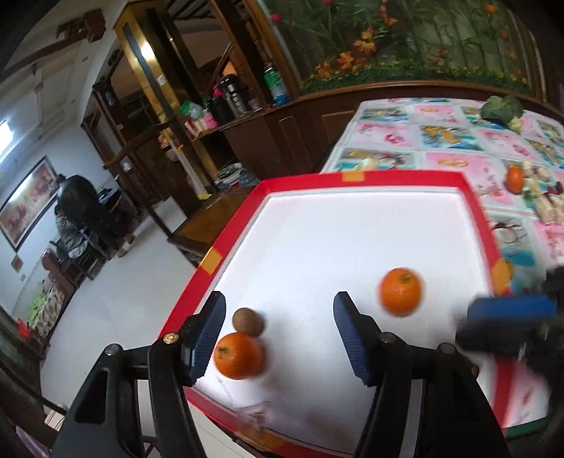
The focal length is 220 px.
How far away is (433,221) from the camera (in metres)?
0.173

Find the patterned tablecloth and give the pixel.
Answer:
(455, 137)

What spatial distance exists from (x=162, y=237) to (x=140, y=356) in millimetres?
2545

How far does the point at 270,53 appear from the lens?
104.6 cm

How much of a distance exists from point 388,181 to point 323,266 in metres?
0.128

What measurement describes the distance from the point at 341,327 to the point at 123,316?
2083 mm

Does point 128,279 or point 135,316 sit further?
point 128,279

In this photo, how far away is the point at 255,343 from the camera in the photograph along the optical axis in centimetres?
13.9

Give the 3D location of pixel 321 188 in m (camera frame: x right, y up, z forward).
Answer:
(0.053, 0.063, 0.265)

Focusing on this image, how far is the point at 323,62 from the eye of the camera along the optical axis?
1.039 m

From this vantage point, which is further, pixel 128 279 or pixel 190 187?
pixel 128 279

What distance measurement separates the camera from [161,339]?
0.071 metres

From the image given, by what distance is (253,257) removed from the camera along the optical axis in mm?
230

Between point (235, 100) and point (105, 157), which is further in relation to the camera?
point (105, 157)

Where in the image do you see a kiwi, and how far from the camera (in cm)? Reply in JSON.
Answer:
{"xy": [247, 321], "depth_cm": 15.3}

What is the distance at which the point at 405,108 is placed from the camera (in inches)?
17.18

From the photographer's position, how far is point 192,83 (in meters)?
1.594

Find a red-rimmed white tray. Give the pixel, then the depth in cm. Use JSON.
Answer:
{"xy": [405, 175], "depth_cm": 20.6}

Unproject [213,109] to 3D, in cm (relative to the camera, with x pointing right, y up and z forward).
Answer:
(-50.6, 99.3, 140.4)

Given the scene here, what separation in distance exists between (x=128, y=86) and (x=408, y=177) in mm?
4899

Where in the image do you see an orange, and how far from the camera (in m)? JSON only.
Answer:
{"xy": [239, 355], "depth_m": 0.126}
